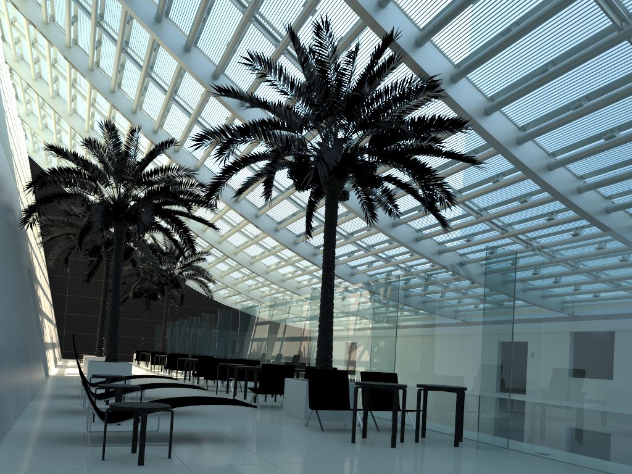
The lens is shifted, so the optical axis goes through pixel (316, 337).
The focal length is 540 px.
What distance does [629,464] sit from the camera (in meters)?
5.56

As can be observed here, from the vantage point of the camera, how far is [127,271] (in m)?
26.0

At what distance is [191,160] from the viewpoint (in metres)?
20.4

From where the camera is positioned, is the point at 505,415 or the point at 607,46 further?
the point at 607,46

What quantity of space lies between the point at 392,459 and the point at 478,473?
92 cm

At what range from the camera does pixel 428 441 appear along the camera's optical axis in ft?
24.2

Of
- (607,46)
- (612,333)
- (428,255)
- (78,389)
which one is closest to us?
(612,333)

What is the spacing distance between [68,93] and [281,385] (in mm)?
18460

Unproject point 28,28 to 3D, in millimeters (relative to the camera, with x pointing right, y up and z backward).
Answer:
(-10563, 11363, -19783)

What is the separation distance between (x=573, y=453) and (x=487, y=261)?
2.57 meters

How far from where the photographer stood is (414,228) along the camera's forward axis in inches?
683

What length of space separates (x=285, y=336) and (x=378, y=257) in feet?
22.9

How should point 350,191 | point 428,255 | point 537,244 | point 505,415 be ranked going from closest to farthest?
point 505,415
point 537,244
point 350,191
point 428,255

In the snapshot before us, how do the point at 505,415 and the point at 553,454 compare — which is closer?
the point at 553,454

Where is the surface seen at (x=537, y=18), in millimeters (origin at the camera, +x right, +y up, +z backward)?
(3464, 4984, -8424)

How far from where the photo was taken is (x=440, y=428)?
8.43 m

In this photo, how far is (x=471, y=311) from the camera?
795 centimetres

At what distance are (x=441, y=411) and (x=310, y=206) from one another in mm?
5458

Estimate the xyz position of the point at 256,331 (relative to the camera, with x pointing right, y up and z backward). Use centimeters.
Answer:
(-191, 17, -1728)

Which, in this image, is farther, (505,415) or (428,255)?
(428,255)

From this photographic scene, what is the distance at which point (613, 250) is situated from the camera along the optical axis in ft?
19.4

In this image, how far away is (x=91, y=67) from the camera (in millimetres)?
18771

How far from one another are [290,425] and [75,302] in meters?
31.9
